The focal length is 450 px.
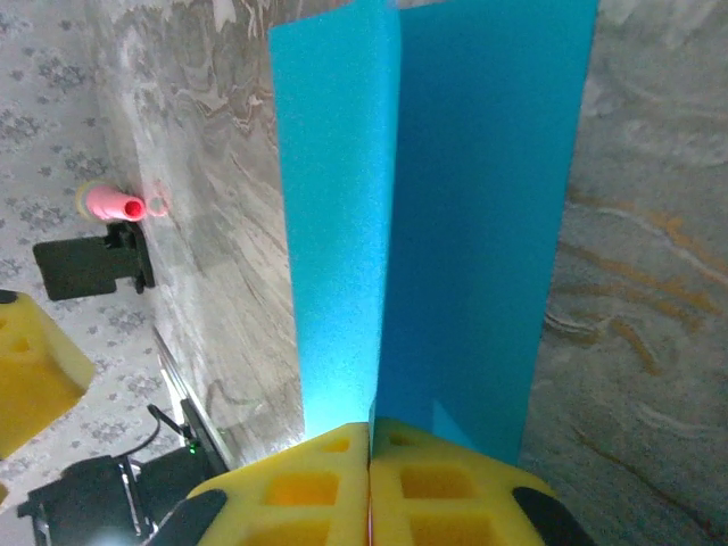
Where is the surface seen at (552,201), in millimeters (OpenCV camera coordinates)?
(28, -11, 66)

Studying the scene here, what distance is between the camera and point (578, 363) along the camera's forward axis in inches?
2.73

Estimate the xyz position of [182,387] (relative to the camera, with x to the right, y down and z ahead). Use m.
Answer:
(-0.225, 0.140, 0.545)

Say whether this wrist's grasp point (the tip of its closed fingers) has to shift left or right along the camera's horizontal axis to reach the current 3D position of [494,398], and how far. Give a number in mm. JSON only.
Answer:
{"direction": "right", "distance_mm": 24}

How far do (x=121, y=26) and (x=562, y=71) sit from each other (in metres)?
0.352

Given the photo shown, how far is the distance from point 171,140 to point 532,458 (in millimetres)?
263

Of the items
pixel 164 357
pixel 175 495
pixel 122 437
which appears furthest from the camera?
pixel 122 437

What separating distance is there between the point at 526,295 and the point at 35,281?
0.709 meters

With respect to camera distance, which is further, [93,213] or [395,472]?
[93,213]

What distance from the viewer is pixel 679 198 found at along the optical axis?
0.052 meters

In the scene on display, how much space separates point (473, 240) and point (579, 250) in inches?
0.73

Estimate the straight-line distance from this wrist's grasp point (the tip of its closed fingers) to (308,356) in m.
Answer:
0.069

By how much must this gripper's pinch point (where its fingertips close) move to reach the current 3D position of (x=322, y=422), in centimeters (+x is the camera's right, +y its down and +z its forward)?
(-1.7, 2.0, 7.0)

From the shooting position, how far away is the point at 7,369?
118 millimetres

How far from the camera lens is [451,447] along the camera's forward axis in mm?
77

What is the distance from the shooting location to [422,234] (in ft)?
0.285

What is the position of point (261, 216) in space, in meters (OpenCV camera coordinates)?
(-0.040, -0.022, 0.170)

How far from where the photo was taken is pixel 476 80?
70mm

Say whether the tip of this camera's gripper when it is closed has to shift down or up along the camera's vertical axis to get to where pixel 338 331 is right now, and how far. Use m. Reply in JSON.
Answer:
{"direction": "up", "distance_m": 0.018}

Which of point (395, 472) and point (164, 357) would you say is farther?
point (164, 357)

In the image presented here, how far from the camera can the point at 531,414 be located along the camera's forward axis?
0.263 ft

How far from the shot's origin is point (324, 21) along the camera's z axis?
0.098 meters

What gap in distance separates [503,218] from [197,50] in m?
0.169

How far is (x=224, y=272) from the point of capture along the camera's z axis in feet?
0.773

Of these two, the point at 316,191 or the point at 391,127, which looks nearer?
the point at 391,127

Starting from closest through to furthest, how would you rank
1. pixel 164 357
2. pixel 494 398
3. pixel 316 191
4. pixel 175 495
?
1. pixel 494 398
2. pixel 316 191
3. pixel 175 495
4. pixel 164 357

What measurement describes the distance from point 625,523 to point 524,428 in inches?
0.80
